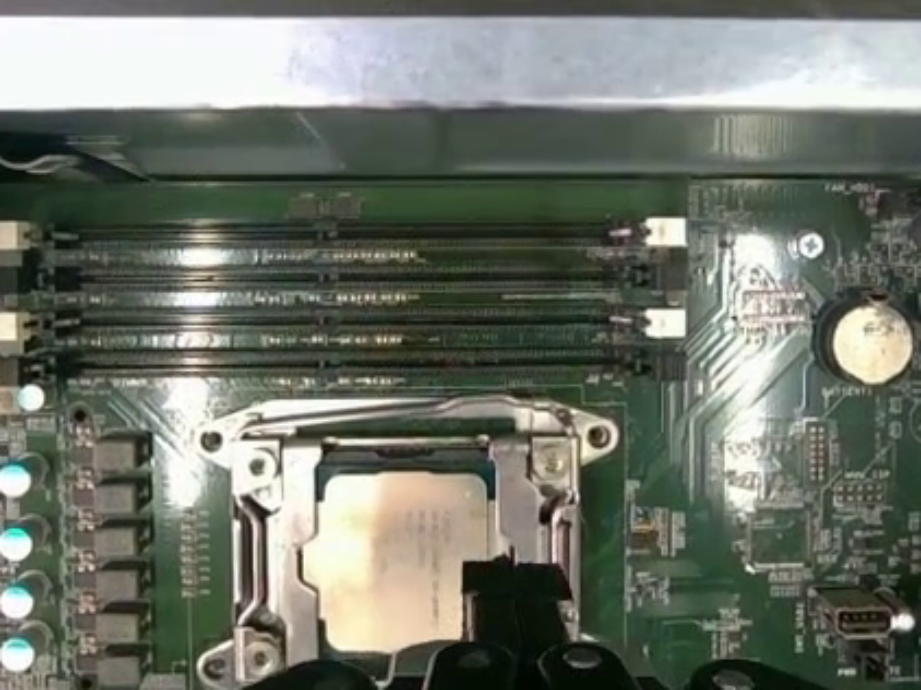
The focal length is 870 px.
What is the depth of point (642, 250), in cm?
20.3
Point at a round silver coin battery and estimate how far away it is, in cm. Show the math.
Pixel: (860, 343)
Edges: (823, 342), (913, 342)
Size in pixels = 913 - 823 = 90 px
True size ~ 2.3 cm
Depth = focal length * true size / size in pixels = 870 * 2.3 / 90 = 22.2 cm
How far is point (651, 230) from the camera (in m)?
0.202
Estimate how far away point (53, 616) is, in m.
0.212
